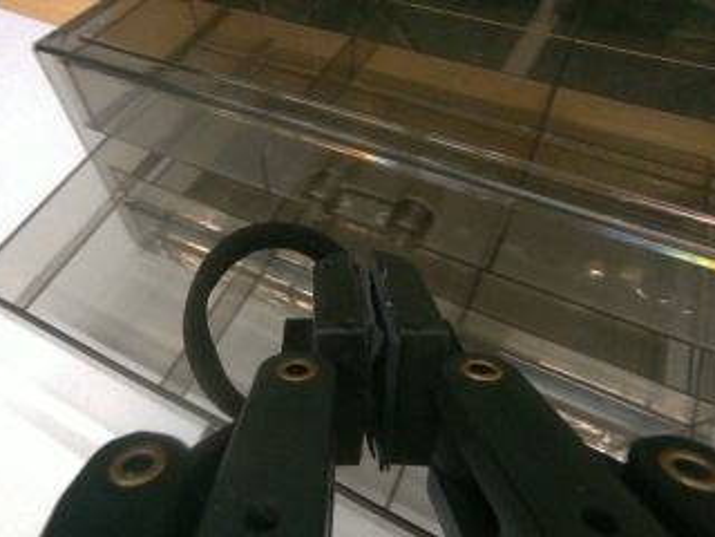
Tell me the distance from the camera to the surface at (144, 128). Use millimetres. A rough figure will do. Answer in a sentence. In this image, the depth of the surface at (144, 128) is roughly 156mm.
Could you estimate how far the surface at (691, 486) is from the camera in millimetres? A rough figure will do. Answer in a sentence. The z-distance from the camera to the surface at (691, 486) is 58mm.
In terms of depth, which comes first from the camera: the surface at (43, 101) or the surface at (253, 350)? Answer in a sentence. Between the surface at (43, 101) and the surface at (253, 350), the one that comes first in depth is the surface at (253, 350).
